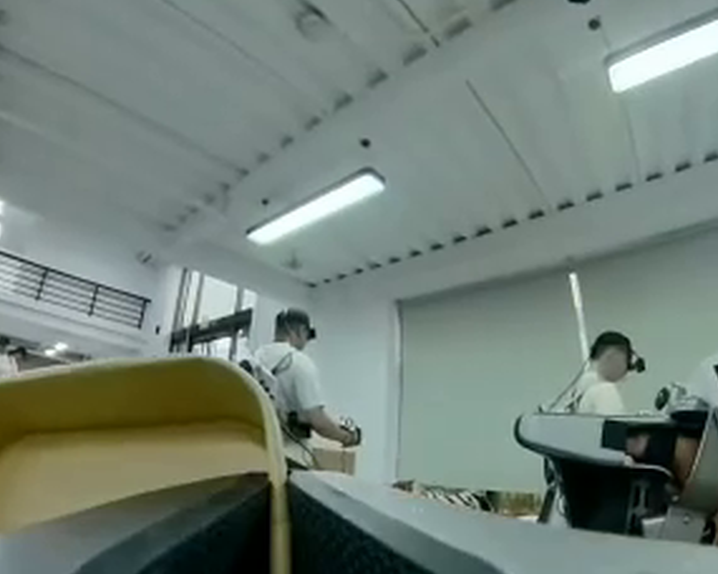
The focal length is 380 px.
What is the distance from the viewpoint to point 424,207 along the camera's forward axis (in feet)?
10.252

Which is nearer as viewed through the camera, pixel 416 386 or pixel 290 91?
pixel 290 91

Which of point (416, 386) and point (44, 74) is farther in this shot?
point (416, 386)

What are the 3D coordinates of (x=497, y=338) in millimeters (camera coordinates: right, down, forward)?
(1268, 468, 3499)

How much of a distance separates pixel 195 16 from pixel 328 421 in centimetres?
203.8

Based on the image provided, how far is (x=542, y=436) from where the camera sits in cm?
26.6

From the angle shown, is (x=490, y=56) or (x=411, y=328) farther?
(x=411, y=328)

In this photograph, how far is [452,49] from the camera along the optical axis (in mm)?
1662

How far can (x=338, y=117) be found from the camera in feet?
6.819

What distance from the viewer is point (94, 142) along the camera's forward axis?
2.168m

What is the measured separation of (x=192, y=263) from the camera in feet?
11.588

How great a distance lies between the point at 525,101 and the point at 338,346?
3.068m

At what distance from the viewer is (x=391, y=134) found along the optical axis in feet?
7.633

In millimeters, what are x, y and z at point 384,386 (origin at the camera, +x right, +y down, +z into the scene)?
(271, 1018, 3916)

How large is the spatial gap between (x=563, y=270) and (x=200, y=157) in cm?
310.3

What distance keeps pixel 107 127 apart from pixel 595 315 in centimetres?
394.5

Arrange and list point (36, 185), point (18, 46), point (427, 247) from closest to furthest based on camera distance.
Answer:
point (18, 46)
point (36, 185)
point (427, 247)

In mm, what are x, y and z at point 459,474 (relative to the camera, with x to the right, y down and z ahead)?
(965, 1715, 3383)

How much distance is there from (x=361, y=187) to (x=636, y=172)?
2153 mm

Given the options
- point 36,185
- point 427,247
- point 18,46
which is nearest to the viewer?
point 18,46

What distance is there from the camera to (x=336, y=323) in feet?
14.414

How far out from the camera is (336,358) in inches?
168.72

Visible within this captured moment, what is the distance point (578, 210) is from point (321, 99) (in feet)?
7.604
